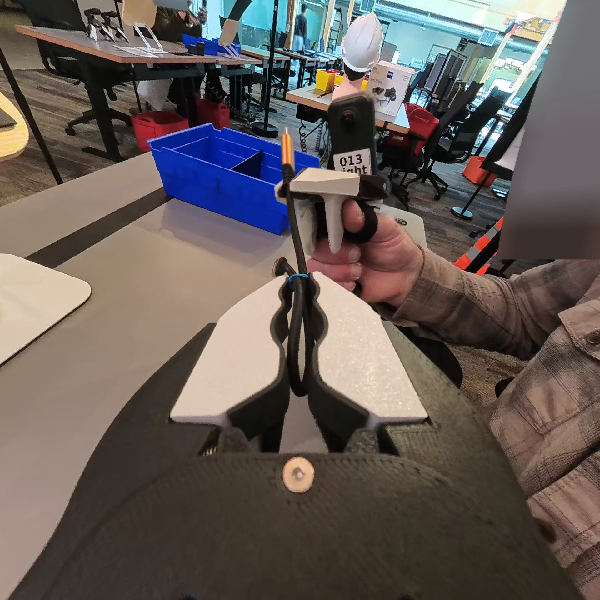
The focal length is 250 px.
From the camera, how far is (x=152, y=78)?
6.157ft

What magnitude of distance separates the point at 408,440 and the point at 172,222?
0.525 metres

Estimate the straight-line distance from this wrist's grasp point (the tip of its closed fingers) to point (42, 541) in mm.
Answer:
269

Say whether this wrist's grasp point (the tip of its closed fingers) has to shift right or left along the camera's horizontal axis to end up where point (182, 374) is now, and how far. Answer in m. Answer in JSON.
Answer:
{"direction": "left", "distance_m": 0.035}

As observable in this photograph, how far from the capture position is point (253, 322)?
0.307 ft

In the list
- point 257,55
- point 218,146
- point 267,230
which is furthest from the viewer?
point 257,55

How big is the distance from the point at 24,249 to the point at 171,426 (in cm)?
49.0

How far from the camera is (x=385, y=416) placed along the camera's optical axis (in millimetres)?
63

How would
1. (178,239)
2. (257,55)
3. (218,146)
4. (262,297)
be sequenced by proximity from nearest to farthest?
(262,297) < (178,239) < (218,146) < (257,55)

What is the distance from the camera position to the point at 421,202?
9.239ft

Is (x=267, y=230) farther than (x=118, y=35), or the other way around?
(x=118, y=35)

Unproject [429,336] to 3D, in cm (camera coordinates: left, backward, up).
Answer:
(-19.3, -37.4, -5.4)

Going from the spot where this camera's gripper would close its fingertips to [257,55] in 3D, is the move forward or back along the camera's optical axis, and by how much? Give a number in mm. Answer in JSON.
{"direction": "forward", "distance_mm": 3213}

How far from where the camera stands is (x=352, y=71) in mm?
1387

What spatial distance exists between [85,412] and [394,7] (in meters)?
7.733

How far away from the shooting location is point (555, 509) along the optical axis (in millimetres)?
168

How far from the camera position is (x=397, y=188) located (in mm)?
2641

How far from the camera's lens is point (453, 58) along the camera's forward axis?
2.153 m

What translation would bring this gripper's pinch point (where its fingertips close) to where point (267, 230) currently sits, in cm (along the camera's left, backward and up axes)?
(6.7, -37.3, 13.2)

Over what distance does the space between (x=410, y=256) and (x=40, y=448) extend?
38.8 cm

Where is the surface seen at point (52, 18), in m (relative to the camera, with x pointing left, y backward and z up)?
(1.843, -1.876, 2.097)

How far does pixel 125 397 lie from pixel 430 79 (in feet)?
12.920

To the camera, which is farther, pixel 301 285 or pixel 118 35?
pixel 118 35

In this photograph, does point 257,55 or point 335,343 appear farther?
point 257,55

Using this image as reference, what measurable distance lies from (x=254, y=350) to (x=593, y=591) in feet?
0.812

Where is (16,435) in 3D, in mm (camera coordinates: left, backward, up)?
(250, -222, -120)

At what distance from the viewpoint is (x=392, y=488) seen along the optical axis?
0.155 feet
